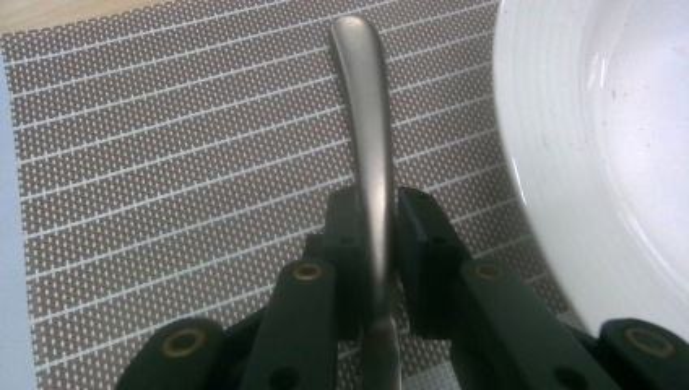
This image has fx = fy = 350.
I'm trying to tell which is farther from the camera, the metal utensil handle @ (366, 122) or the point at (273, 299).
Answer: Looks like the metal utensil handle @ (366, 122).
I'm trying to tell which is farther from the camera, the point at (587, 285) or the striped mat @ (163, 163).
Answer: Looks like the striped mat @ (163, 163).
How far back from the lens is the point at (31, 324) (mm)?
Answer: 100 mm or so.
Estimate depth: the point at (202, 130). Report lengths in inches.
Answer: 4.7 in.
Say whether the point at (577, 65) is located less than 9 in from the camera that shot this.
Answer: Yes.
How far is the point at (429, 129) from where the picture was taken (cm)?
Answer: Around 12.1 cm.
